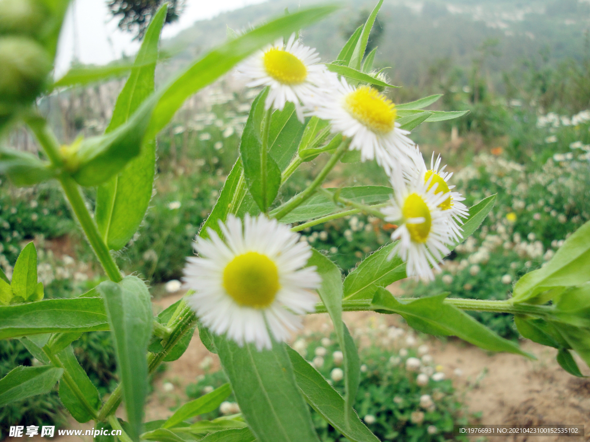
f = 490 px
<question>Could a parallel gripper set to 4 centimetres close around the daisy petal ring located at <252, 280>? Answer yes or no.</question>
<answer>Yes</answer>
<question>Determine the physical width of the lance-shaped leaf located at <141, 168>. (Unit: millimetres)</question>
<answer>9 millimetres</answer>
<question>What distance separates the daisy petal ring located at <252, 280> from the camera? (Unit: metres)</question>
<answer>0.066 metres</answer>
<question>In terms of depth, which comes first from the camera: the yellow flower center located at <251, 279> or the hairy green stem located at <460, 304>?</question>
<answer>The yellow flower center</answer>
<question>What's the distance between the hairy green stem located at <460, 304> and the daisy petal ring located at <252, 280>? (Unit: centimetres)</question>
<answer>4.1 centimetres</answer>
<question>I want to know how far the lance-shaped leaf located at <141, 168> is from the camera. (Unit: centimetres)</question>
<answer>8.4 centimetres</answer>
